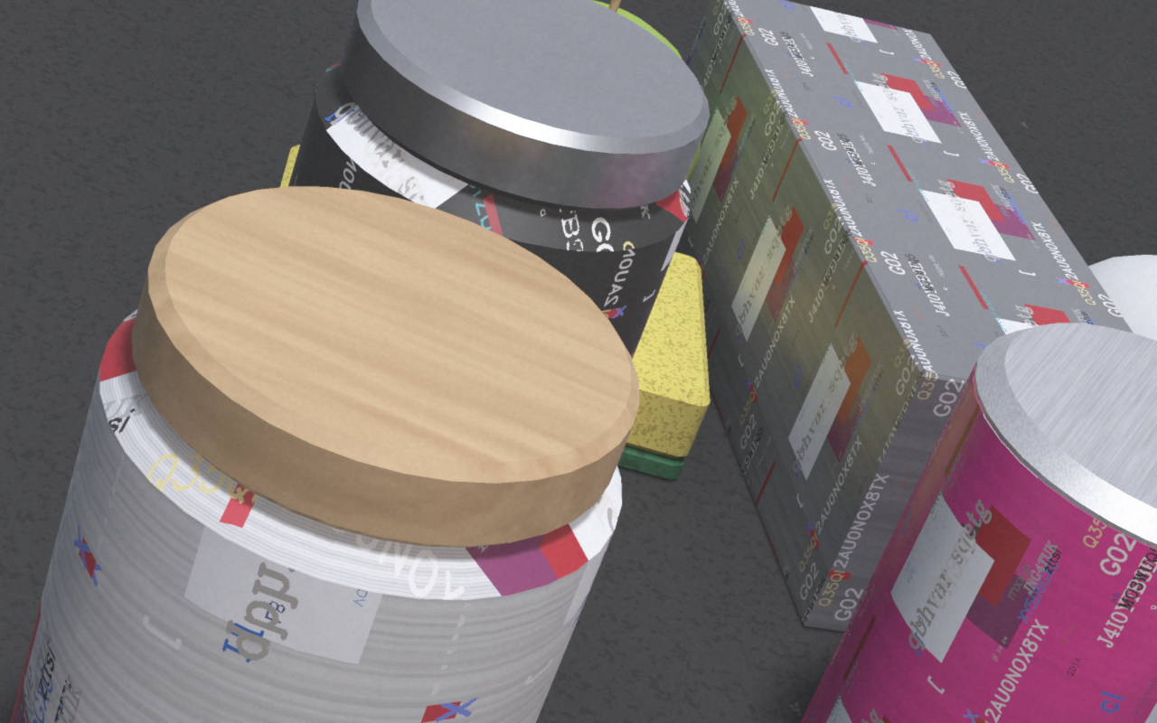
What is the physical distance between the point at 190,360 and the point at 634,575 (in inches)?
8.83

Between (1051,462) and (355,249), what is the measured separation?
0.429 feet

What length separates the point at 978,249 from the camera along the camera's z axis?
1.797 ft

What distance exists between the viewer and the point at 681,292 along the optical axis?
58.4 centimetres

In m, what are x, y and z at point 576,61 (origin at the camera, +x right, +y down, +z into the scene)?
(0.000, -0.054, 0.408)

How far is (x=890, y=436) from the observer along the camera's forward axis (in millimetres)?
495

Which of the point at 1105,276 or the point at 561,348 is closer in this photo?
the point at 561,348

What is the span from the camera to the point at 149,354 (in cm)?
31.8

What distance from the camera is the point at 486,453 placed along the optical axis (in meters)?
0.310

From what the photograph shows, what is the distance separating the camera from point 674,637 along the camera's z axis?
503 mm

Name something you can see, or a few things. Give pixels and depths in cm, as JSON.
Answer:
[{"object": "box", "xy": [854, 271], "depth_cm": 52.6}]

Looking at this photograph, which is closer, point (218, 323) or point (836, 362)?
point (218, 323)

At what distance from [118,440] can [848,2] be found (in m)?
0.607

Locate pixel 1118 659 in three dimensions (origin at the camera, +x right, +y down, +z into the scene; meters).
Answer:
(0.095, 0.052, 0.398)

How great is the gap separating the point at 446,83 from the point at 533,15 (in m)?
0.042

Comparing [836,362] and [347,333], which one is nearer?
[347,333]

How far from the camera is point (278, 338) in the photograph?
0.317 metres

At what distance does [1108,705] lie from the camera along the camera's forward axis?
403 millimetres
